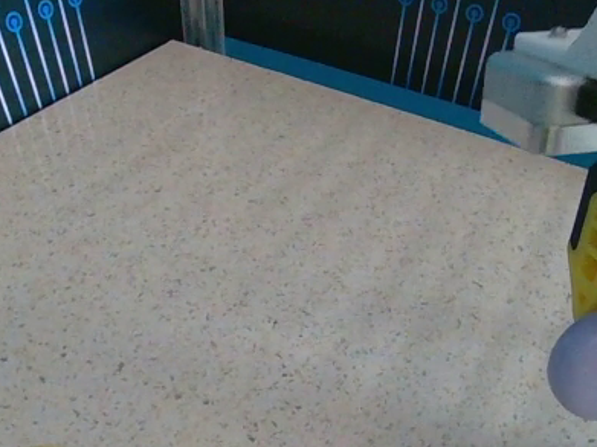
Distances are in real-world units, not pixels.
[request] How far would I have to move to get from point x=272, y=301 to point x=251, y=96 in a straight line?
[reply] 291 mm.
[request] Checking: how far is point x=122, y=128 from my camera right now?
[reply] 579 mm.
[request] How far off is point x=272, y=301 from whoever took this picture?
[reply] 413 mm.
